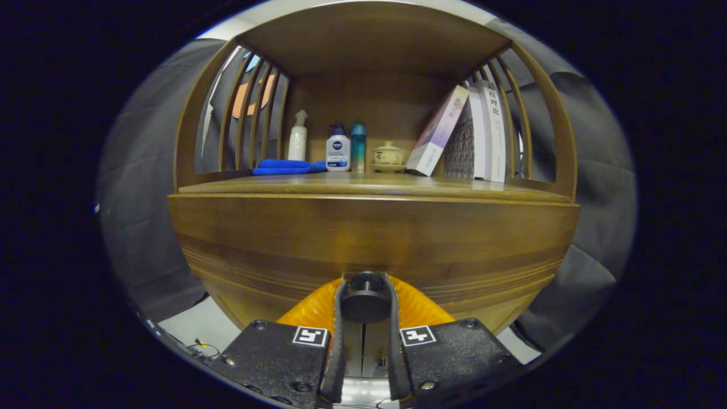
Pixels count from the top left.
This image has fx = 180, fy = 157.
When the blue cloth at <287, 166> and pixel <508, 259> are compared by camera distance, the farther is the blue cloth at <287, 166>.
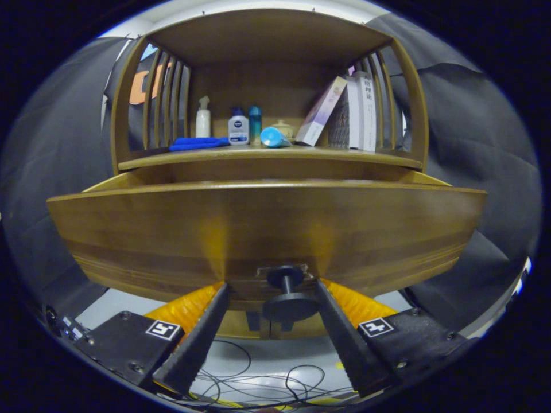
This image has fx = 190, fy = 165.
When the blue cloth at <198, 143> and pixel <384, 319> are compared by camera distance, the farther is the blue cloth at <198, 143>.
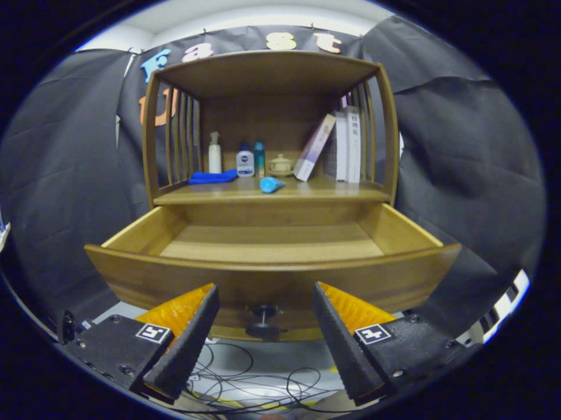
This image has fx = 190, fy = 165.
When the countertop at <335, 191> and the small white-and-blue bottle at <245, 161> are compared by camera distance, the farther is the small white-and-blue bottle.
